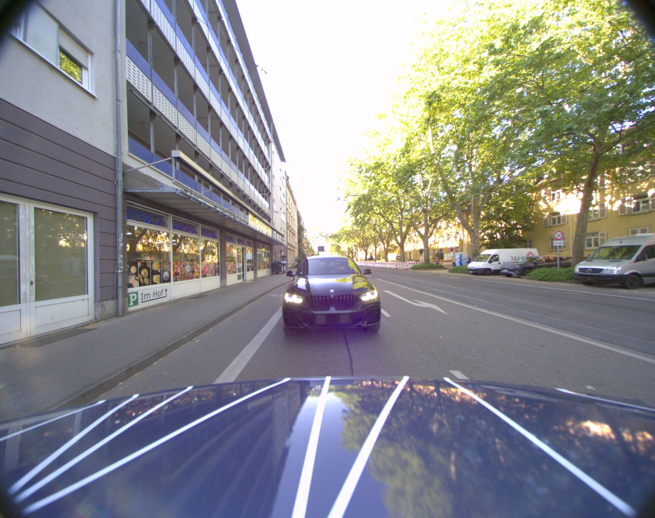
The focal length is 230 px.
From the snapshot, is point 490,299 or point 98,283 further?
point 490,299

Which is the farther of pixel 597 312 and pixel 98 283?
pixel 597 312

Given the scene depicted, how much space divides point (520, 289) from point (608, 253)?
5.50 metres

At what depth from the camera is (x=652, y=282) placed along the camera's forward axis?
10.8 meters

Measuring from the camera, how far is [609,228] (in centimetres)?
2212

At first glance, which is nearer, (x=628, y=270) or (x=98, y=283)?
(x=98, y=283)

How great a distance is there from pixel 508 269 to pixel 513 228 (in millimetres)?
16206

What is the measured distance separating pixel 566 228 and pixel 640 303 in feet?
82.4

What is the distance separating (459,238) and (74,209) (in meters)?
51.2

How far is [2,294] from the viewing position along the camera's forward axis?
3.75 m

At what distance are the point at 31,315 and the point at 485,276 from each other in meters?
25.7

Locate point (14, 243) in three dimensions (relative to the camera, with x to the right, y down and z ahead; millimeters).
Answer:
(-5262, -302, 3849)

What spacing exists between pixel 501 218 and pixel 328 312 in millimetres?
36585

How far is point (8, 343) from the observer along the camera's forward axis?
12.3 feet

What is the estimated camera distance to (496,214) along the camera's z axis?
33.0 m

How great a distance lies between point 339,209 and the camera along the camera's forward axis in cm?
7759

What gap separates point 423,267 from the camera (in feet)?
109

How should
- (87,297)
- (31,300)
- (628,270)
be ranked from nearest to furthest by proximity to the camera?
(31,300), (87,297), (628,270)

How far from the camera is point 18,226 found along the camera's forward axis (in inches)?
154

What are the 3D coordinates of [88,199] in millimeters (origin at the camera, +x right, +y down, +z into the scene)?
(-5201, -1344, 4979)

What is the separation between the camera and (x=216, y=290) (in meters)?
11.4

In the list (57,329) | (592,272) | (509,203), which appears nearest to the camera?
(57,329)

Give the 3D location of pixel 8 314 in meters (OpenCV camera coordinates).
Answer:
(-5.29, 0.87, 3.80)
